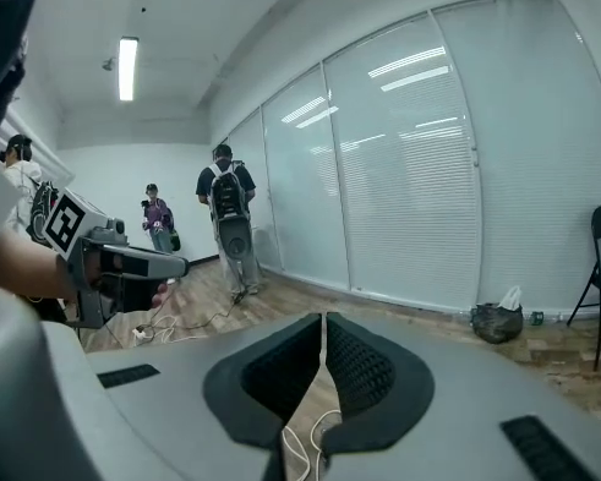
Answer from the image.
Question: Depth estimate for the surface at (x=471, y=105), please. In m, please. Just the number.
Answer: 0.68

Question: If I'm looking through this camera, how far away is the surface at (x=293, y=231) (m)? Just the number.
Answer: 2.23

Question: How much distance separates the camera from the surface at (x=394, y=267) (m)? Just the number.
Answer: 1.39

Question: Tell me the distance between the camera and the surface at (x=262, y=111). In m, please. Just the number.
Answer: 2.16

Question: Find the depth of the surface at (x=167, y=174). In m, please. Just the number.
Answer: 3.13

Question: Estimate, in the real 3D scene, the distance from the surface at (x=471, y=105) to the surface at (x=293, y=231). In m, please. Just the number.
Answer: 2.07

